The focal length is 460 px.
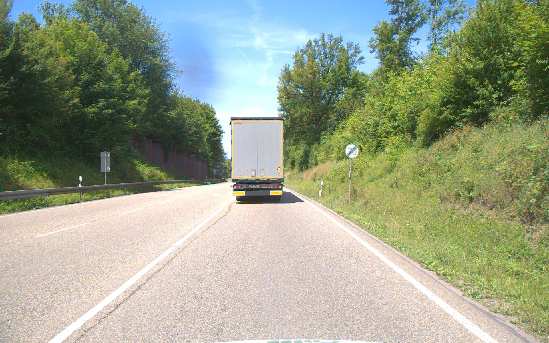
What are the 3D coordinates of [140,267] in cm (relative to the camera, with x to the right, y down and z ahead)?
(-224, 153, 747)

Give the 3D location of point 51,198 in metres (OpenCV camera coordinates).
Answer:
(-11.65, 1.46, 23.64)

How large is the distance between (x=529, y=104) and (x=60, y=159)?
2868 centimetres

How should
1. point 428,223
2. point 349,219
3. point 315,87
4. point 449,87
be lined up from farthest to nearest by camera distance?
1. point 315,87
2. point 449,87
3. point 349,219
4. point 428,223

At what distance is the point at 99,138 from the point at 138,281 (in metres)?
30.2

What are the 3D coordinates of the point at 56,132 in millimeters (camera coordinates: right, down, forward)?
(-14712, -2293, 30576)

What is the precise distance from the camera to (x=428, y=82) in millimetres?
22368

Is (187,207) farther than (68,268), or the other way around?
(187,207)

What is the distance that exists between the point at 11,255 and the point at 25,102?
842 inches

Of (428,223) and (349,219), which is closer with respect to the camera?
(428,223)

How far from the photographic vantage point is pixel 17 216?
56.8 feet

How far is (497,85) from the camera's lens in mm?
15138

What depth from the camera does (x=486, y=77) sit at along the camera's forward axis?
1540 centimetres

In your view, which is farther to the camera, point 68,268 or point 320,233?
point 320,233

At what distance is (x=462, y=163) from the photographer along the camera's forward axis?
520 inches

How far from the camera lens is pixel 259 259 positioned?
26.8 feet

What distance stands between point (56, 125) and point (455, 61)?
2367cm

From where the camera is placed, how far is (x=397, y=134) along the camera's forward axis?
950 inches

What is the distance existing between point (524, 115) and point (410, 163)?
5.77 metres

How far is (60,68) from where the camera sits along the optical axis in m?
30.1

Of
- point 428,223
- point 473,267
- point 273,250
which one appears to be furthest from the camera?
point 428,223

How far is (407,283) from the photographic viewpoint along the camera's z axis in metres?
6.42

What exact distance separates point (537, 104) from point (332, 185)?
18.7 m
